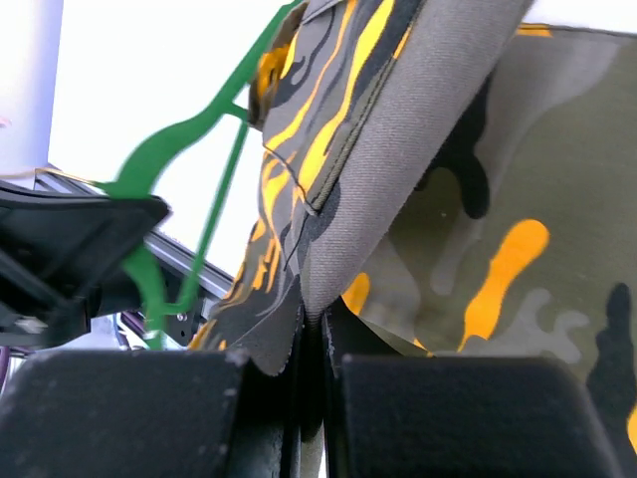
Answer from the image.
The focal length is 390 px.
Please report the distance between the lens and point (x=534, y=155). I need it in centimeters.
19.9
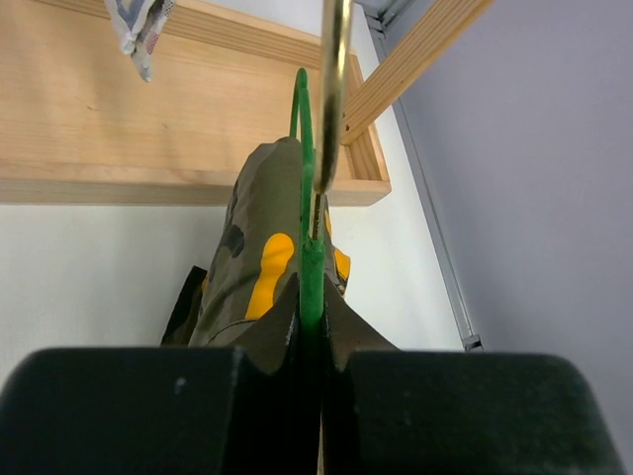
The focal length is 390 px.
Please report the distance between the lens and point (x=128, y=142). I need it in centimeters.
40.3
